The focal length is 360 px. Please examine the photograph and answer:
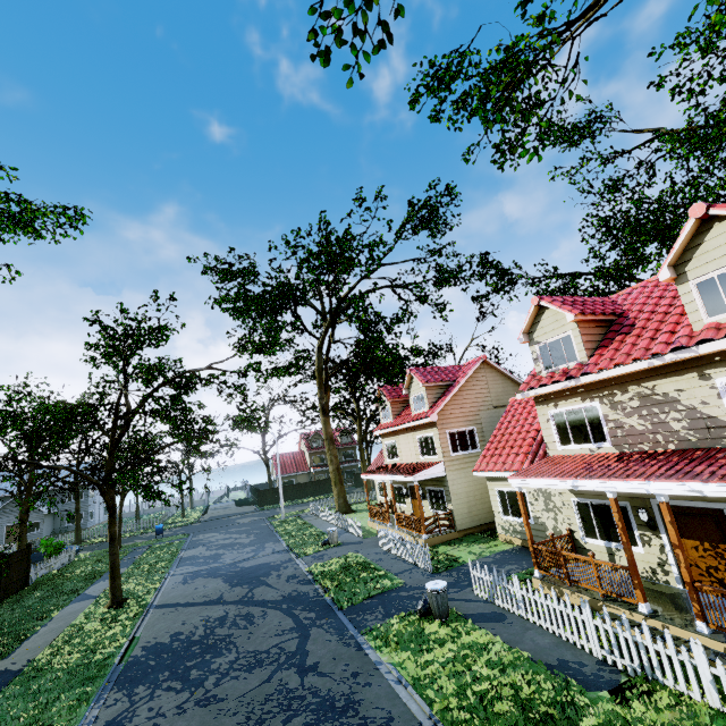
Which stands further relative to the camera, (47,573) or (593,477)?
(47,573)

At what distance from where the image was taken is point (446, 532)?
18750 mm

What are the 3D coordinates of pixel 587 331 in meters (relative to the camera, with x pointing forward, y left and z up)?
(11.93, -7.36, 1.03)

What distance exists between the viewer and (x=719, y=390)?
337 inches

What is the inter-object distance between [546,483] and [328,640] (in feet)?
26.3

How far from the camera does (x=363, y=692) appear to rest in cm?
826

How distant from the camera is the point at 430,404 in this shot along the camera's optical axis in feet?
68.3

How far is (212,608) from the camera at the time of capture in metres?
14.8

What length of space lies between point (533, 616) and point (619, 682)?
2967 millimetres

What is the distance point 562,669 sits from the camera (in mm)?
7910

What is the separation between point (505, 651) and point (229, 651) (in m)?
8.02

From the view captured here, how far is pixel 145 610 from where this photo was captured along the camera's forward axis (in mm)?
15625

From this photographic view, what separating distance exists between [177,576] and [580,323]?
2368 centimetres

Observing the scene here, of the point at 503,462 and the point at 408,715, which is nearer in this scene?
the point at 408,715

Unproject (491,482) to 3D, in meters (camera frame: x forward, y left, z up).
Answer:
(17.47, -6.20, -5.76)

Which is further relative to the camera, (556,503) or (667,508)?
(556,503)

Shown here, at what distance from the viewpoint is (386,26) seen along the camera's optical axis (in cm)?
531

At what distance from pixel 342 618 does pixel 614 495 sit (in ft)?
30.5

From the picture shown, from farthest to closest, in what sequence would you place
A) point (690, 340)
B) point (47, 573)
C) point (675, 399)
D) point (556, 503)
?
point (47, 573)
point (556, 503)
point (675, 399)
point (690, 340)

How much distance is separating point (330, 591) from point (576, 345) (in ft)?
42.4

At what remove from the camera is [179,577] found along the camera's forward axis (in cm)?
2014

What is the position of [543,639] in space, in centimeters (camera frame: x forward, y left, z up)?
(906, -452, -690)

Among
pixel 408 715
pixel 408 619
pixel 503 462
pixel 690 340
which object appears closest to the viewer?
pixel 408 715
